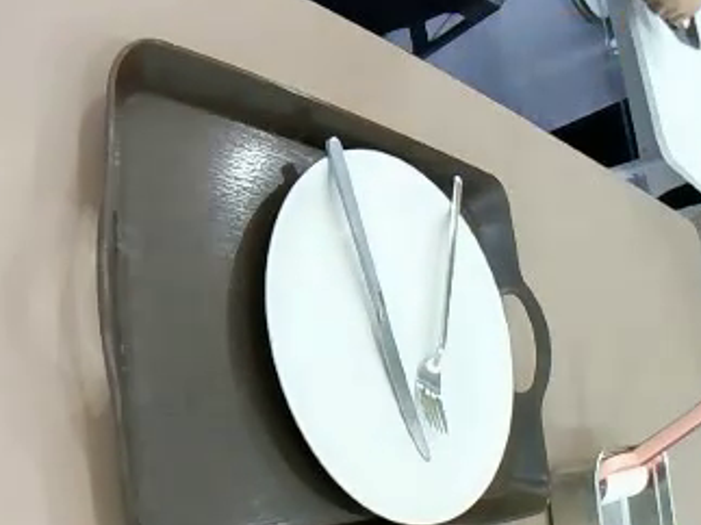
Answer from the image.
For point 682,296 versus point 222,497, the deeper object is point 682,296.
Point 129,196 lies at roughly 412 millimeters from the camera.
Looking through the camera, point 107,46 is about 424 millimeters away.
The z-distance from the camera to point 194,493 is 392 millimeters.
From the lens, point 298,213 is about 477 millimeters away.
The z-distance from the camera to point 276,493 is 432 millimeters.
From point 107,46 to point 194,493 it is 249 millimeters.
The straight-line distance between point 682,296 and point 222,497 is 862 millimeters.
